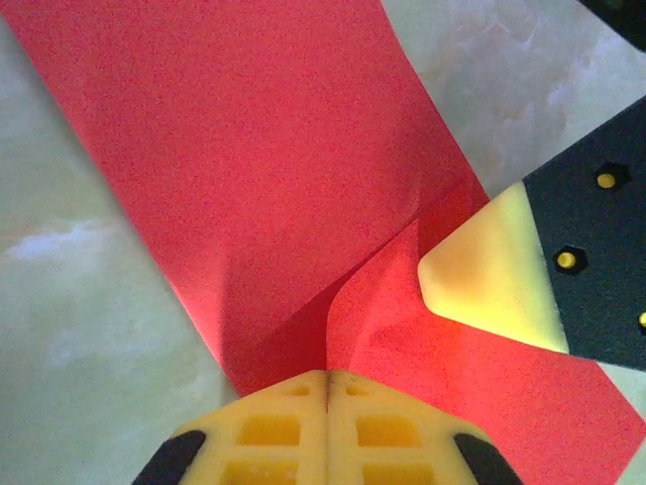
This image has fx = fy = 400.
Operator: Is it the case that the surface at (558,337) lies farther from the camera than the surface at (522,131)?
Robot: nope
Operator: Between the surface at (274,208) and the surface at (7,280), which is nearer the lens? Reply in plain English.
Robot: Of the two, the surface at (7,280) and the surface at (274,208), the one nearest the camera is the surface at (7,280).
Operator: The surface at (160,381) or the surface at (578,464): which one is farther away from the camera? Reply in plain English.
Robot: Between the surface at (160,381) and the surface at (578,464), the object deeper in the scene is the surface at (578,464).
